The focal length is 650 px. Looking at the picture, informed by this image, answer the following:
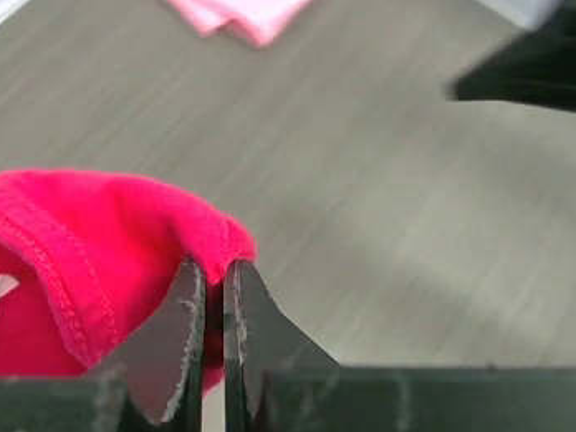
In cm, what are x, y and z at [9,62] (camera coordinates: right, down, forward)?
(-29.8, -16.5, 66.5)

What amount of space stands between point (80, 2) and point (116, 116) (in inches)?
6.19

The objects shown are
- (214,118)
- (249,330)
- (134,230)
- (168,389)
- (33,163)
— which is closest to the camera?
(168,389)

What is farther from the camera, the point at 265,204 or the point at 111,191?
the point at 265,204

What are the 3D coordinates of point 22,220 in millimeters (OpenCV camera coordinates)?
(-65, 1, 155)

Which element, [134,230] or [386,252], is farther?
[386,252]

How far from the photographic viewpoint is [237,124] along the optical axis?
0.682m

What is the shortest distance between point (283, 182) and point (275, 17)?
0.195m

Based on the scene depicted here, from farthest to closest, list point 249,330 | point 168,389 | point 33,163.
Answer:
point 33,163
point 249,330
point 168,389

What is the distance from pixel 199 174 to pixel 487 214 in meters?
0.301

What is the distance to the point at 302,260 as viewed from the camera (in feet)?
2.088

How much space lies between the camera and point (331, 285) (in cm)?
63.2

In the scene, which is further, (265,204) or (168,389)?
(265,204)

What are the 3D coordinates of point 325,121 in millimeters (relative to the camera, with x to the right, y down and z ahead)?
(39, -102, 702)

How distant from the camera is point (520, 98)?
1.236 feet

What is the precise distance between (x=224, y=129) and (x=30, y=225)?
531mm

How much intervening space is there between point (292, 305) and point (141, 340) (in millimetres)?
528

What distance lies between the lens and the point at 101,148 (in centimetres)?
64.5

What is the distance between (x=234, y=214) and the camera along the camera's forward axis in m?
0.642

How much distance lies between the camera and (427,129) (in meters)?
0.720

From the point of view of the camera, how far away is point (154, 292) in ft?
0.504

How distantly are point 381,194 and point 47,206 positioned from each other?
1.780 feet

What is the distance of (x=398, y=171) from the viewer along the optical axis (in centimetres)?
69.3
